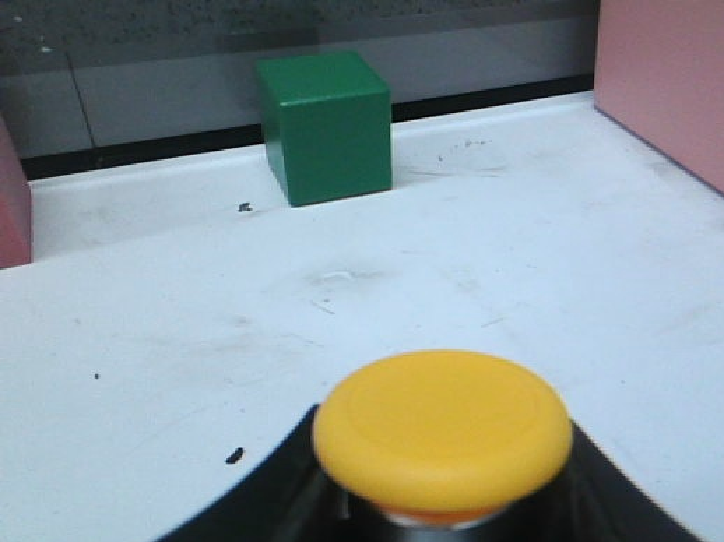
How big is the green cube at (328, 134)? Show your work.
Real size: about 6.5 cm
Edge pixels: (320, 55), (335, 197)
Size in the image = sqrt((335 - 320)^2 + (197 - 55)^2) = 143 px
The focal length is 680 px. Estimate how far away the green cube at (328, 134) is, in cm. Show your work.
Distance from the camera = focal length * real size / size in the image = 680 * 6.5 / 143 = 30.9 cm
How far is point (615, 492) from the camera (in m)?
0.093
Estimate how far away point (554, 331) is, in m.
0.250
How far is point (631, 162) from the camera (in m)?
0.351
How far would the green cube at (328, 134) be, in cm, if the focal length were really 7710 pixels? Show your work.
Distance from the camera = focal length * real size / size in the image = 7710 * 6.5 / 143 = 350.5 cm
